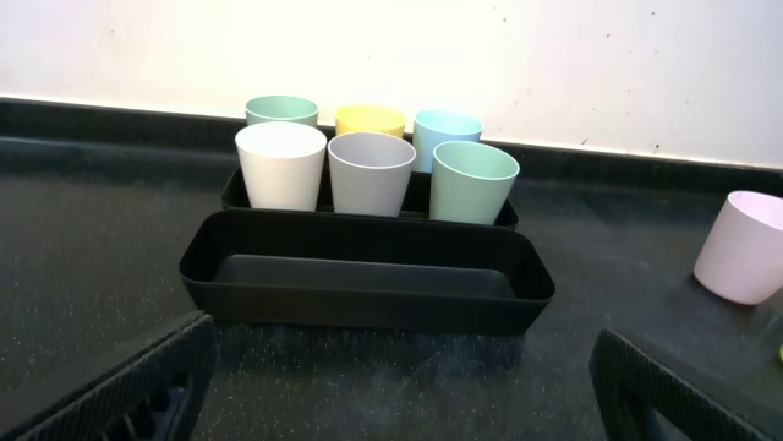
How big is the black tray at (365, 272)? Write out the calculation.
Real size ≈ 26.4 cm
Edge pixels: (180, 262), (551, 281)
Apparent size = √((551 − 180)² + (281 − 262)²) = 371 px
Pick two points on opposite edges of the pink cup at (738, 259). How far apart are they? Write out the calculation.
Real size ≈ 10.3 cm
Edge pixels: (738, 191), (738, 303)
Apparent size = 303 − 191 = 112 px
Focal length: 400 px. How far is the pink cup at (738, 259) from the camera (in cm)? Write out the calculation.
Distance = focal length × real size ÷ apparent size = 400 × 10.3 ÷ 112 = 36.8 cm
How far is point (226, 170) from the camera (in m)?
0.45
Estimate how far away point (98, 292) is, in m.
0.29
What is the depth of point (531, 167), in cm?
49.4
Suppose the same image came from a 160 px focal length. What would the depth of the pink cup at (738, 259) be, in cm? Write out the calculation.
Distance = focal length × real size ÷ apparent size = 160 × 10.3 ÷ 112 = 14.7 cm
